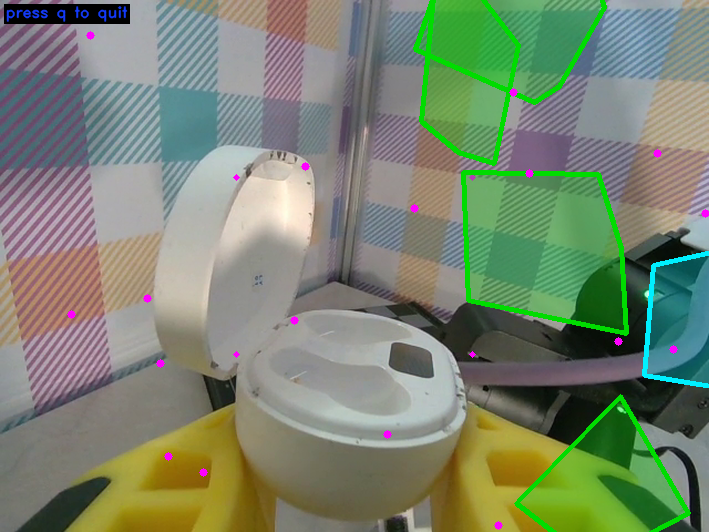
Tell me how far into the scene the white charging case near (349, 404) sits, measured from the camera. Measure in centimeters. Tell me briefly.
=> About 6.4 centimeters.
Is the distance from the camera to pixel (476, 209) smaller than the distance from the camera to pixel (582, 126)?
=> no
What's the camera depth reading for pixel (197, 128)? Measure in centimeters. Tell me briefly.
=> Maybe 56.4 centimeters.
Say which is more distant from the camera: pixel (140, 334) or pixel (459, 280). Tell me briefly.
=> Pixel (459, 280), by depth.
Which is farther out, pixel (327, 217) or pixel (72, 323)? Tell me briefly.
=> Pixel (327, 217), I'd say.
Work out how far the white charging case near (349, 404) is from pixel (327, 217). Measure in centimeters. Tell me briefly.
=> Approximately 82.7 centimeters.
